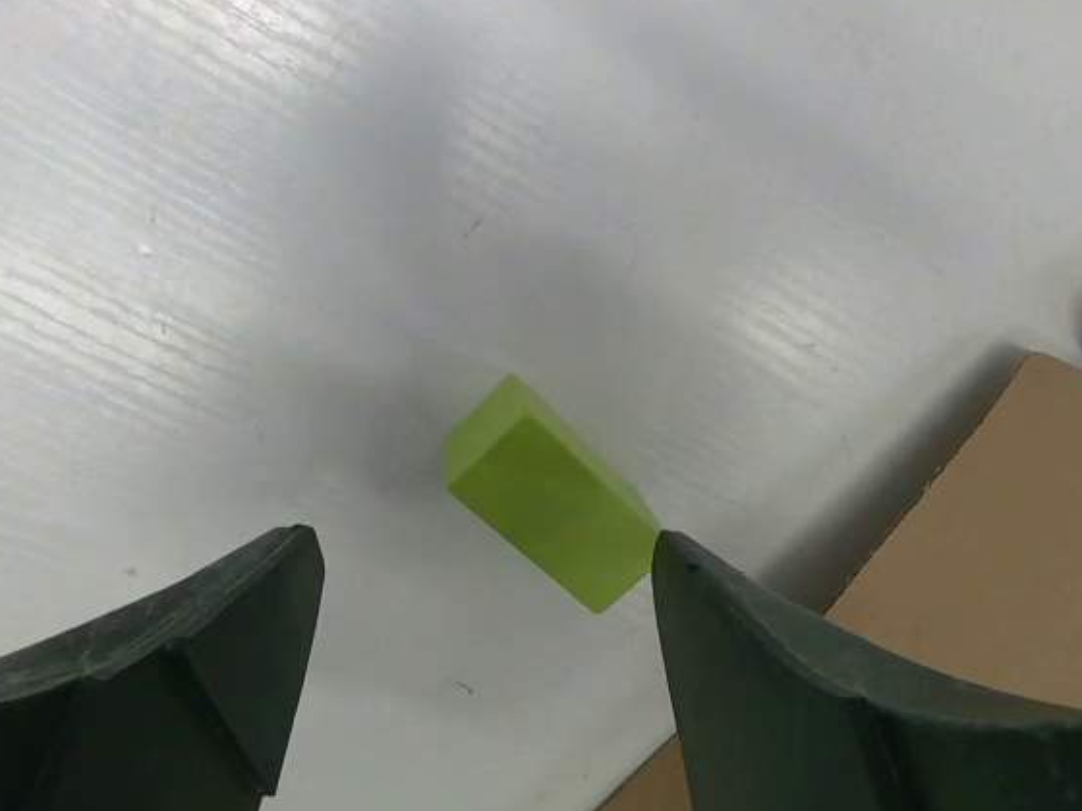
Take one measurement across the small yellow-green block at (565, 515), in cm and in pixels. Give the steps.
Physical size ≈ 5.5 cm
Edges: (466, 416), (634, 584)
Size in the image = √((634 - 466)² + (584 - 416)²) = 238 px
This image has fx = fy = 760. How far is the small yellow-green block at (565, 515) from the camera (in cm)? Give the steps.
Depth = focal length · physical size / size in the image = 760 · 5.5 / 238 = 17.6 cm
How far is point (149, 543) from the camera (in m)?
0.182
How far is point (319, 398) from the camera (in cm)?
17.3
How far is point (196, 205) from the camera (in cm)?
15.4
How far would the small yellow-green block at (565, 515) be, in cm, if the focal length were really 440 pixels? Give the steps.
Depth = focal length · physical size / size in the image = 440 · 5.5 / 238 = 10.2 cm
